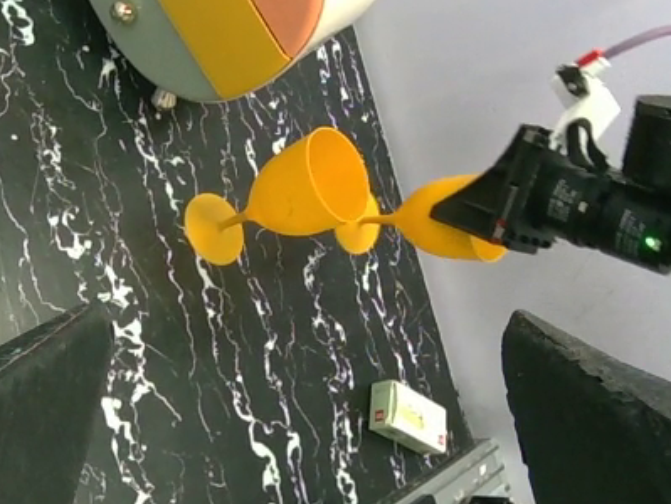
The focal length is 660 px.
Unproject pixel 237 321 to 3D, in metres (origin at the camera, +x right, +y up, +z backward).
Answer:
(-0.096, -0.068, -0.649)

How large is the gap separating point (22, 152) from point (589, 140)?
1.467ft

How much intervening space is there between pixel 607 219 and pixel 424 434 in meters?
0.396

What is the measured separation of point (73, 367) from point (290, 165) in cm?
43.0

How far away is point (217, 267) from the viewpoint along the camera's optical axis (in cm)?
64.7

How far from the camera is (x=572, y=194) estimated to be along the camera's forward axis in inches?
19.28

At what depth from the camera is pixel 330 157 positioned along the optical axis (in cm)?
58.2

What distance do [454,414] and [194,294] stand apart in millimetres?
458

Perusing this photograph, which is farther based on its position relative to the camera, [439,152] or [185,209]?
[439,152]

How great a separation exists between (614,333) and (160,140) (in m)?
0.602

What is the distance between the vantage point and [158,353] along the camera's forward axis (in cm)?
56.8

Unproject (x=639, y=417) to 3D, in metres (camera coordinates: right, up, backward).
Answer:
(0.040, -0.022, -0.088)

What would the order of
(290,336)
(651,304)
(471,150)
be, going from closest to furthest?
(290,336)
(651,304)
(471,150)

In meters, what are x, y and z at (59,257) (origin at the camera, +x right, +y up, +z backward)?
(-0.221, -0.005, -0.519)

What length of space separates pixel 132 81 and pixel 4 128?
5.84 inches

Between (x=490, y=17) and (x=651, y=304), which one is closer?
(x=651, y=304)

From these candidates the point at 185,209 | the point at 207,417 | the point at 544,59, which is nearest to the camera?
the point at 207,417

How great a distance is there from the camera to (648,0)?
31.38 inches

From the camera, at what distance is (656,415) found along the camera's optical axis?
3.41 inches

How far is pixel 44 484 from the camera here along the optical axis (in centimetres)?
11.2

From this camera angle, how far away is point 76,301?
0.521m

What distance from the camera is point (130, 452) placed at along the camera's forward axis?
0.524 m

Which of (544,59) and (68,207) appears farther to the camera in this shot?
(544,59)
